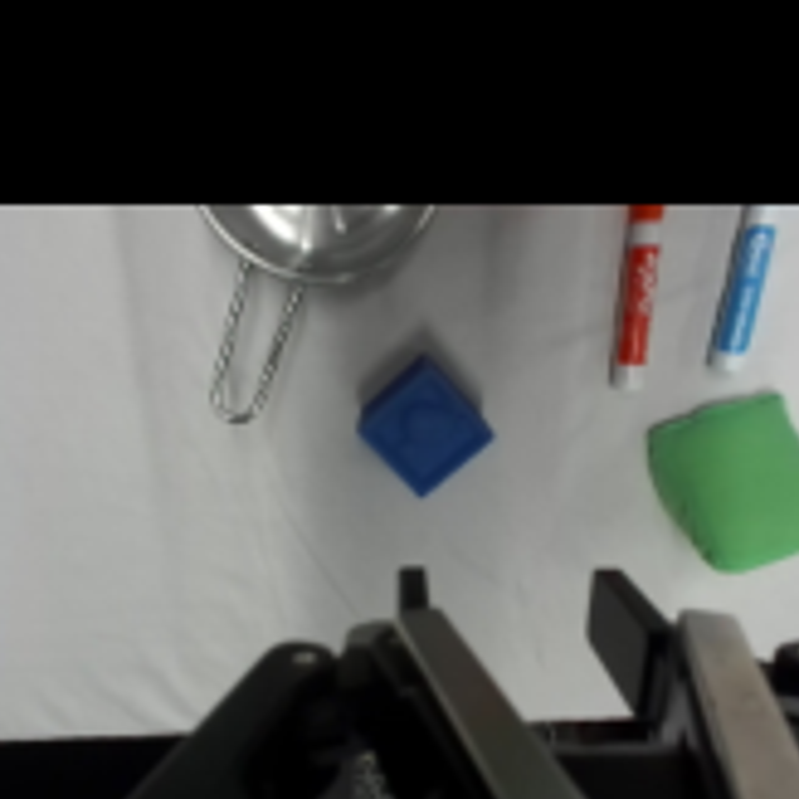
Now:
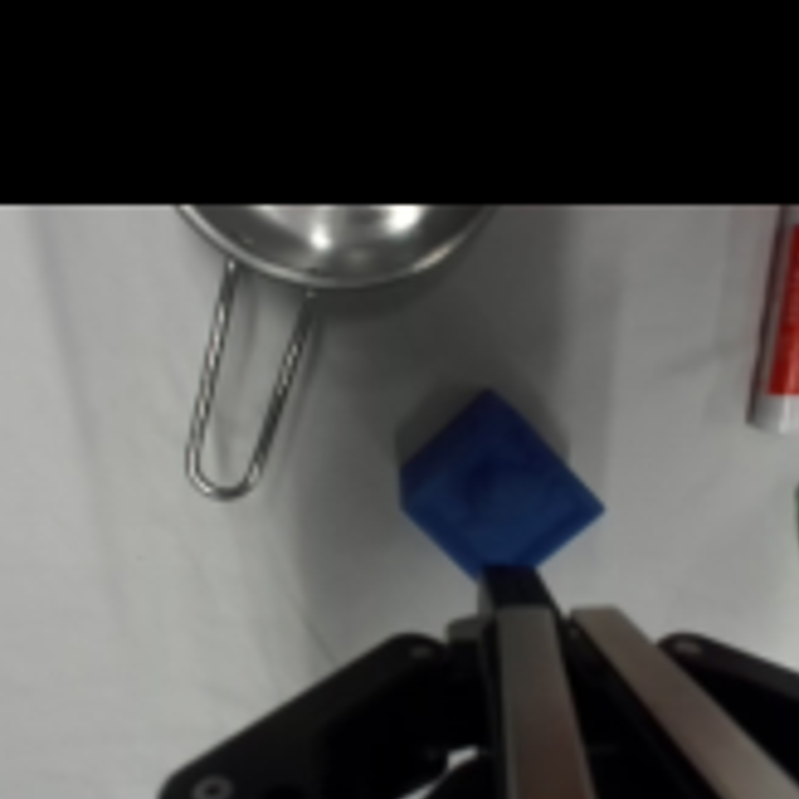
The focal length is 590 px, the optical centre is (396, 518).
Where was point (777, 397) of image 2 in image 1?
[624, 366]
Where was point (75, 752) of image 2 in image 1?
[120, 618]
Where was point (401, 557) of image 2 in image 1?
[362, 476]
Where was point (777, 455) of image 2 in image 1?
[630, 408]
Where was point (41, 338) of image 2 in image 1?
[108, 308]
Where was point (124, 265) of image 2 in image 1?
[168, 258]
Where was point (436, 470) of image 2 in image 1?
[381, 407]
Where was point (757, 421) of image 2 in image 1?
[615, 383]
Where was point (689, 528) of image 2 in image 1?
[569, 460]
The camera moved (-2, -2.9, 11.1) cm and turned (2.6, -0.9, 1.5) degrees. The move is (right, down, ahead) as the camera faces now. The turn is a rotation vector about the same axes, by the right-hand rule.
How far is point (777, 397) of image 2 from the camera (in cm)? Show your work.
Match in image 1: (624, 366)
Lens distortion: small
With the camera's turn undone = (624, 366) rotated by (-2.6, 0.9, -1.5) degrees = (628, 387)
Parallax in x = 628 - 777 = -149 px
Pixels from centre = 628 - 396 = 232 px
Depth = (focal length · move right - pixels from centre · move ahead) / parallax = (590 · (-2) - 232 · 11.1) / (-149) = (-1180 - 2575.2) / (-149) = -3755.2 / (-149) = 25.2 cm
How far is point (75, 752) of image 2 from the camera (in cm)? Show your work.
Match in image 1: (120, 618)
Lens distortion: small
With the camera's turn undone = (120, 618) rotated by (-2.6, 0.9, -1.5) degrees = (132, 652)
Parallax in y = 652 - 752 = -100 px
Pixels from centre = 652 - 518 = 134 px
Depth = (focal length · move down - pixels from centre · move ahead) / parallax = (590 · (-2.9) - 134 · 11.1) / (-100) = (-1711 - 1487.4) / (-100) = -3198.4 / (-100) = 32.0 cm
